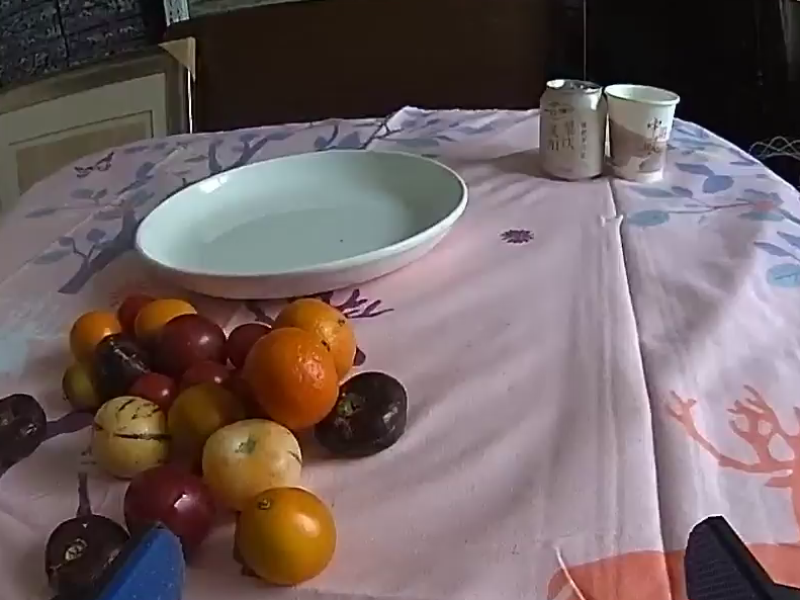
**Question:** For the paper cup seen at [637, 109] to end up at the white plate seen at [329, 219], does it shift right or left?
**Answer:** left

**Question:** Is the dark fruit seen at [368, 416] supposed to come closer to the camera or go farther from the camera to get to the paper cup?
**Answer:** farther

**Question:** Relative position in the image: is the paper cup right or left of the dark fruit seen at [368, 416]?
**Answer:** right

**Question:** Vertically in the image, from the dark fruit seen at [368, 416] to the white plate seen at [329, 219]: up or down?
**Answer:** up

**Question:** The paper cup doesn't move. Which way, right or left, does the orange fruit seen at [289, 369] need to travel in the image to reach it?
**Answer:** right

